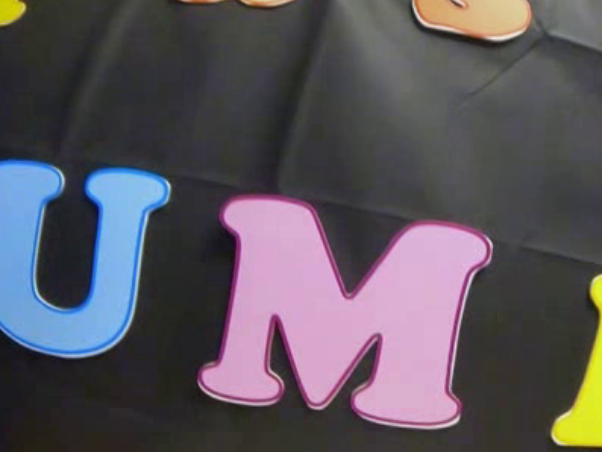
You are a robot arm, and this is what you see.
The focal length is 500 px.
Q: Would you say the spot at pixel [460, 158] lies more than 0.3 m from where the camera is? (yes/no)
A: Yes.
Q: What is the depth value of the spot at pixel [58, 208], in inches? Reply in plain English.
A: The range from the camera to the spot at pixel [58, 208] is 26.6 in.
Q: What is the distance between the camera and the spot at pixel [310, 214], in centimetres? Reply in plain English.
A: The spot at pixel [310, 214] sits 62.8 cm from the camera.
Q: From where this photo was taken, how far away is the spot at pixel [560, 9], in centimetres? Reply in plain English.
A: The spot at pixel [560, 9] appears at a camera distance of 71.2 cm.
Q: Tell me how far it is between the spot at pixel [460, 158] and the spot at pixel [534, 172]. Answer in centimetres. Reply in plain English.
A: The estimated distance from the spot at pixel [534, 172] to the spot at pixel [460, 158] is 11.5 cm.
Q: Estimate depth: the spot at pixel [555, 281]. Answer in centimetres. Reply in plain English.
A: The depth of the spot at pixel [555, 281] is 60.7 cm.
